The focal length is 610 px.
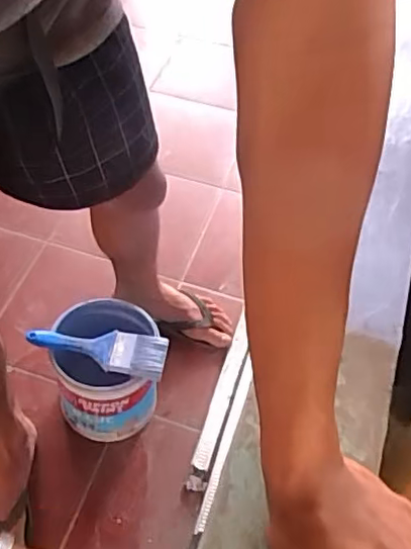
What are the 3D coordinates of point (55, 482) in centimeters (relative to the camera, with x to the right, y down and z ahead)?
(-26.7, 36.8, 104.7)

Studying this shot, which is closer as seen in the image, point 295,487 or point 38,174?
point 295,487

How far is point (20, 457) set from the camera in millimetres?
990

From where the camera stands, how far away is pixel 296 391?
1.121 feet

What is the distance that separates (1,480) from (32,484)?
0.089 m

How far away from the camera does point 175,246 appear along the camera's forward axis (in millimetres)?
1664

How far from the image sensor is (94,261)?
1465mm

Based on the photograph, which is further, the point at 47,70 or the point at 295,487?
the point at 47,70

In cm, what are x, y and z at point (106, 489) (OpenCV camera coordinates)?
(-17.4, 37.6, 104.1)

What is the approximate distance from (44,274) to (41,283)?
0.087 ft

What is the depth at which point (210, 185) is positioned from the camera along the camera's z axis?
1.710 meters

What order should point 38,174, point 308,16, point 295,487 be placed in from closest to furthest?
point 308,16
point 295,487
point 38,174

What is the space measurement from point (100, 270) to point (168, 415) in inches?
18.26

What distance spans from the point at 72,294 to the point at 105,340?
44.3 cm

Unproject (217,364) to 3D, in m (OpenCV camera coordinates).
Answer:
(0.021, 0.178, 1.198)

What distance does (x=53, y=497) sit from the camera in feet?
3.363

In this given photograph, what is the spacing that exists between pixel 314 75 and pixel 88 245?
125.2 centimetres

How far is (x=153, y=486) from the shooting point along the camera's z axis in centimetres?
104.6

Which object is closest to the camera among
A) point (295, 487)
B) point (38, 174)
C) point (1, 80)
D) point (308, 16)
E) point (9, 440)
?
point (308, 16)

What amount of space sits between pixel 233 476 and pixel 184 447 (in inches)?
28.19

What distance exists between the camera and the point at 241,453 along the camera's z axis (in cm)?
41.3

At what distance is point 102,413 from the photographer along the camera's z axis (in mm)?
997
